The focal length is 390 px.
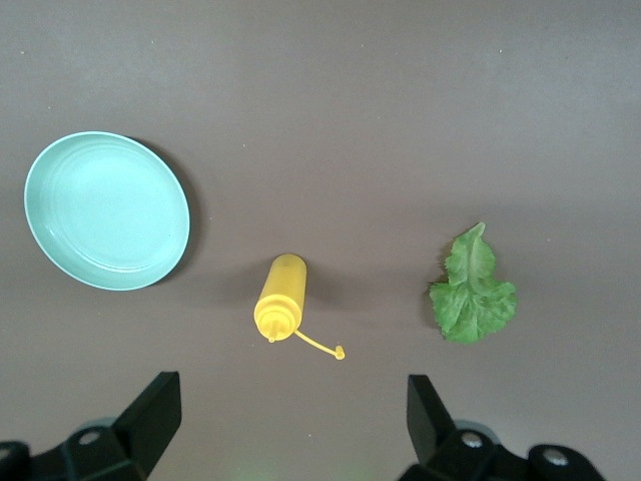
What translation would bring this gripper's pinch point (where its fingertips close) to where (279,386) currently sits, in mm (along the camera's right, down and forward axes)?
(-53, 154, 410)

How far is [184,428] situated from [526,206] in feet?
1.932

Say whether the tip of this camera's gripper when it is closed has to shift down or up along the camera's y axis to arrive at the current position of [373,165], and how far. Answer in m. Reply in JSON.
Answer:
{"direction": "up", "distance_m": 0.154}

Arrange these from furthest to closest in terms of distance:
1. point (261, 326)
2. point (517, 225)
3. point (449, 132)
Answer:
point (517, 225), point (449, 132), point (261, 326)

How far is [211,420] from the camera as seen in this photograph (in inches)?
23.26

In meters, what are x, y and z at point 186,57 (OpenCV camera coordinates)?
(-0.156, -0.211, 0.441)

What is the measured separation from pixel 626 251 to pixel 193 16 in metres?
0.617

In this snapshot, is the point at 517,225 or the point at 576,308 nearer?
the point at 517,225

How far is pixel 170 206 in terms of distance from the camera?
1.587 feet

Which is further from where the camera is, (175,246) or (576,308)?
(576,308)

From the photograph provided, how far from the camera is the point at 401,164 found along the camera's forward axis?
18.84 inches

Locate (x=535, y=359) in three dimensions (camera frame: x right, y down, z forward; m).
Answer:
(0.312, 0.172, 0.565)

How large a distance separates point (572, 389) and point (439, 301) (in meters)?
0.276

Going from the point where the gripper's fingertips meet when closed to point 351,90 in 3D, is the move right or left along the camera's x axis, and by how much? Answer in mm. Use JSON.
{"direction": "right", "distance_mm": 44}

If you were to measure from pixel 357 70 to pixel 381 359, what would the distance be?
388 millimetres

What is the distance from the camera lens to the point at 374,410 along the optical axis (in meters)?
0.588

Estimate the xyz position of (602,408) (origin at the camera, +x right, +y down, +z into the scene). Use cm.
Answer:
(43.1, 25.6, 59.2)

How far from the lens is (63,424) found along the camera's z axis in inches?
23.24

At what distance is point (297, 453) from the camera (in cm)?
61.1

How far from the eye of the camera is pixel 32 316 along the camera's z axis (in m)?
0.536

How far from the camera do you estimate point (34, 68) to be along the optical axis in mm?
443

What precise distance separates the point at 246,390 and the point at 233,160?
335 mm

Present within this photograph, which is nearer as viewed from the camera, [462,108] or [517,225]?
[462,108]

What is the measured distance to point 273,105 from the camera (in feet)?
1.498

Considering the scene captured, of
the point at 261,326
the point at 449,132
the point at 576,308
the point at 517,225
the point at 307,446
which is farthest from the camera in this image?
the point at 307,446

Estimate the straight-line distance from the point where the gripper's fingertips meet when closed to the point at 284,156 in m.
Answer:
0.353

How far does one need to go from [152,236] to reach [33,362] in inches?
10.94
